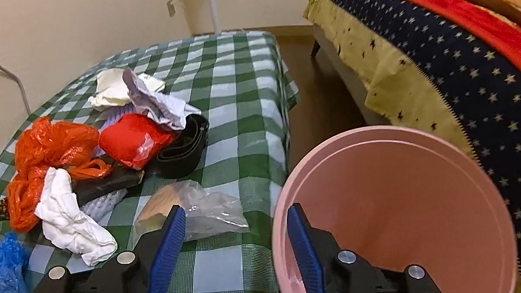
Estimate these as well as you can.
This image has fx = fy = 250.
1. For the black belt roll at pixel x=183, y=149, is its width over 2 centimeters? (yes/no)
yes
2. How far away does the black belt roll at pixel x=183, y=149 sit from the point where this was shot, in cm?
21.5 centimeters
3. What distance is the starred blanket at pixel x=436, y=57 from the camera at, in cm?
22.9 centimeters
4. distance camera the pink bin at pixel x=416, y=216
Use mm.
249 millimeters
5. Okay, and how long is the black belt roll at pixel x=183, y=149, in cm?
6.8 centimeters
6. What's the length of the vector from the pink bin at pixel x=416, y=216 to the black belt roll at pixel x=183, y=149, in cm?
29.5 centimeters
